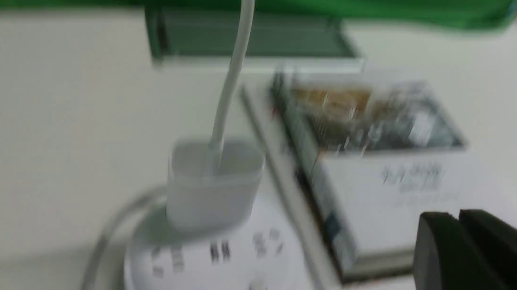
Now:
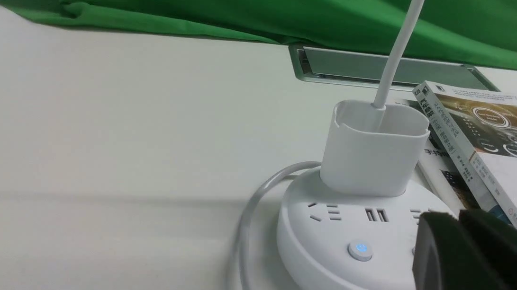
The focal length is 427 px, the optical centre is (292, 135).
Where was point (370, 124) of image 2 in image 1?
[207, 165]
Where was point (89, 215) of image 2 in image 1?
out of view
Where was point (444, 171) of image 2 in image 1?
[296, 168]
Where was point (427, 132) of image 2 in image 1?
[262, 169]
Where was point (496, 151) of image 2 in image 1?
[339, 147]
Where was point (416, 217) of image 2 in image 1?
[259, 242]
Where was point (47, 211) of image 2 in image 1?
out of view
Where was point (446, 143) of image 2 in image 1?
[297, 139]
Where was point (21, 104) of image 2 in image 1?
out of view
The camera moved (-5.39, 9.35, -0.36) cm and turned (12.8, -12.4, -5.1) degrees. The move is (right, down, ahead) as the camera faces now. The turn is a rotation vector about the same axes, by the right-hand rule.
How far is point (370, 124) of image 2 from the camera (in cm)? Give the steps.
In image 1: (207, 165)
Lens distortion: small
Corrected for the turn = (207, 165) rotated by (-12.8, 12.4, 5.1) degrees = (293, 259)
Disparity in y = 259 - 124 = 135 px
Pixels from centre = 259 - 135 = 124 px
Depth = (focal length * move down - pixels from centre * move ahead) / disparity = (427 * 9.35 - 124 * (-0.36)) / 135 = (3992.45 - (-44.64)) / 135 = 4037.09 / 135 = 29.9 cm
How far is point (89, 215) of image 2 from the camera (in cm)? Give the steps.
In image 1: out of view, so can't triangulate
Depth ~ 30.2 cm
